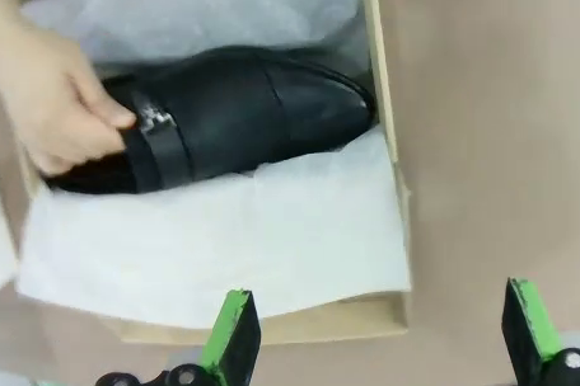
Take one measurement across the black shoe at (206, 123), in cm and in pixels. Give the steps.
Real size: about 9.4 cm
Endpoints: (194, 56), (217, 177)
Size in pixels = sqrt((217 - 194)^2 + (177 - 56)^2) = 123 px
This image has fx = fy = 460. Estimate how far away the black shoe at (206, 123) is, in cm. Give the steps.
Distance = focal length * real size / size in pixels = 460 * 9.4 / 123 = 35.2 cm
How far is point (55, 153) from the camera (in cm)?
28.0
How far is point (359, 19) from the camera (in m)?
0.380
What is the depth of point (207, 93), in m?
0.318
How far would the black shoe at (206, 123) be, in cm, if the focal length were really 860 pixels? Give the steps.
Distance = focal length * real size / size in pixels = 860 * 9.4 / 123 = 65.7 cm
